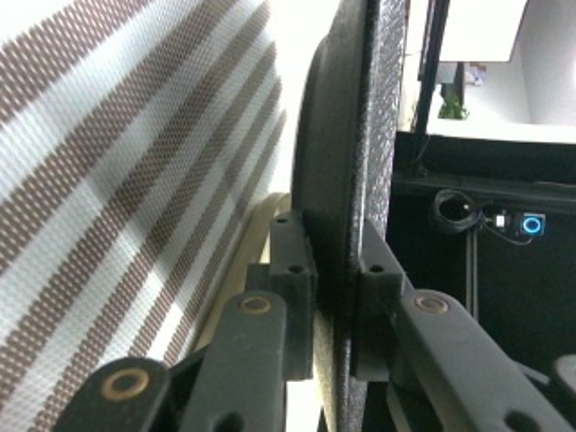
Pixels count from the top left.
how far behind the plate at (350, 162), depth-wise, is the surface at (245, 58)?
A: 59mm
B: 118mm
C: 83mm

B

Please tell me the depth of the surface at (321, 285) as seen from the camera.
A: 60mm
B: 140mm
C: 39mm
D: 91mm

D

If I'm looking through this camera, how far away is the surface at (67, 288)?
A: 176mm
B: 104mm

B

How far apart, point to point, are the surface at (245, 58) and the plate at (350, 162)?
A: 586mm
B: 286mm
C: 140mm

C

